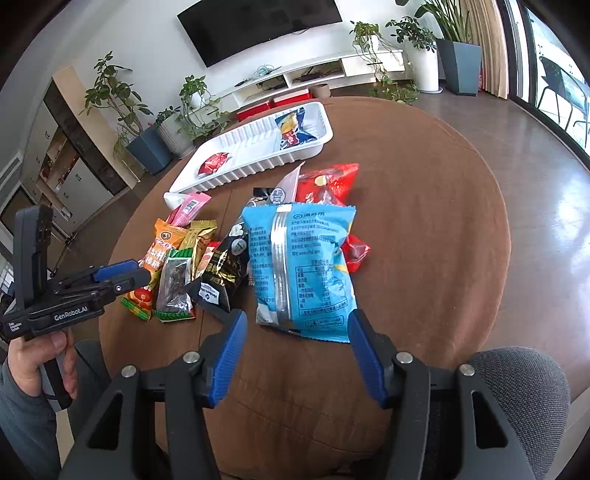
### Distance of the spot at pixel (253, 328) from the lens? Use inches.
6.6 inches

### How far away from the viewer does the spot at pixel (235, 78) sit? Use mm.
1552 millimeters

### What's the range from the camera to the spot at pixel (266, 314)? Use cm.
14.6 centimeters

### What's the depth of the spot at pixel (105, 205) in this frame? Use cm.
237.0 centimeters

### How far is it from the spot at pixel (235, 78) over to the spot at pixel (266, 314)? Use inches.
88.6 inches

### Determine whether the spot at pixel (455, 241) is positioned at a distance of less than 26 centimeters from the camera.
yes

